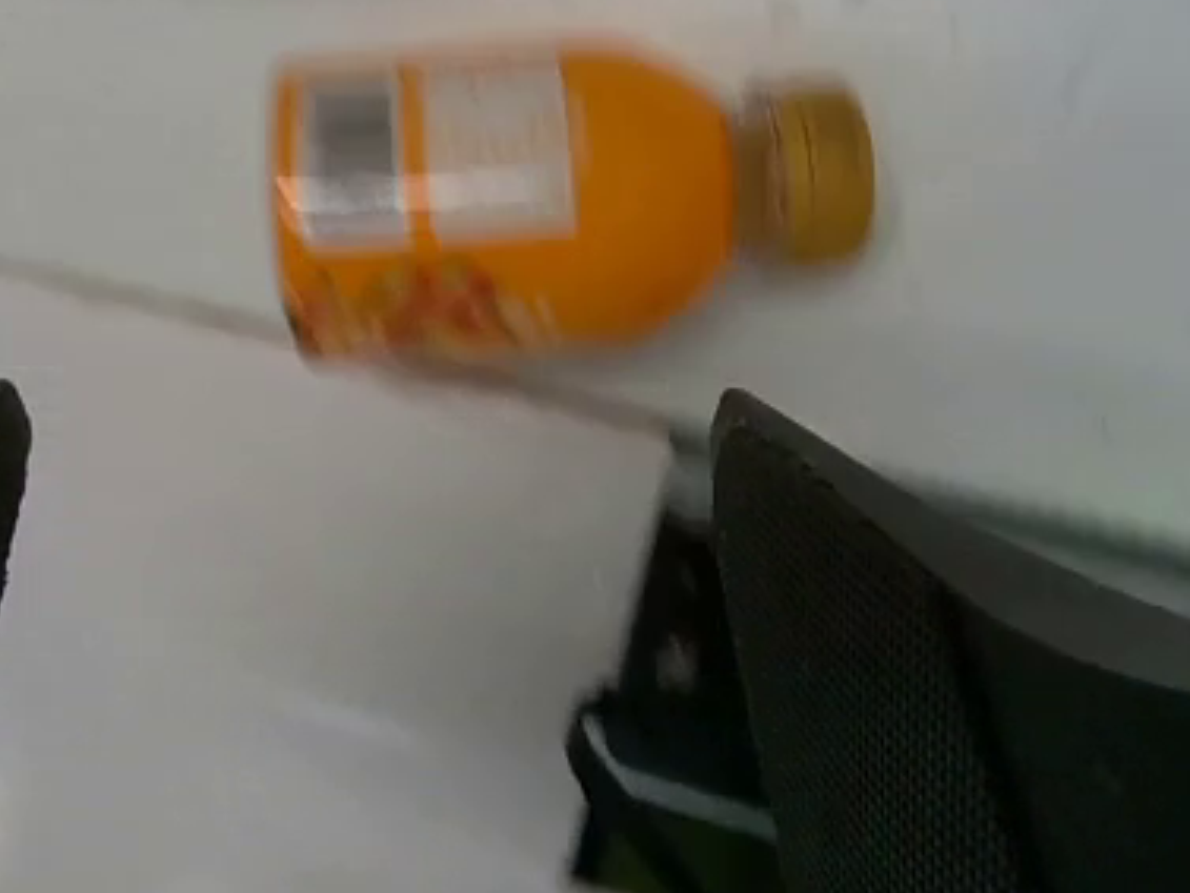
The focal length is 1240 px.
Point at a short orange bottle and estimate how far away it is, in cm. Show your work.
Pixel: (512, 200)
Edge pixels: (276, 214), (872, 180)
Span in the image = √((872 - 276)² + (214 - 180)²) = 597 px
Physical span ≈ 11.5 cm
Depth = focal length × physical span / span in the image = 1240 × 11.5 / 597 = 23.9 cm
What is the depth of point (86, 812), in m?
0.36
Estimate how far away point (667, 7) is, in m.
0.28
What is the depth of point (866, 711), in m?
0.10
